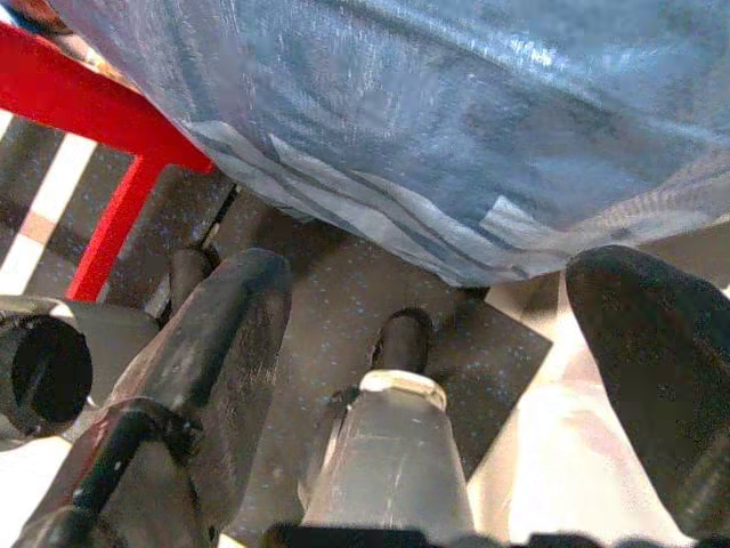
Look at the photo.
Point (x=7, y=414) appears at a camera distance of 29.4 centimetres.
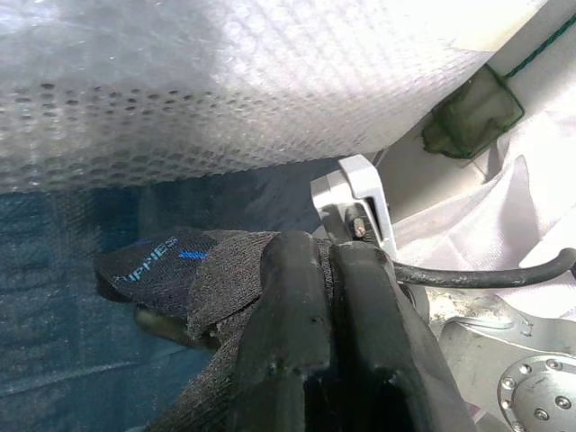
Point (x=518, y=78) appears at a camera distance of 48.8 centimetres.
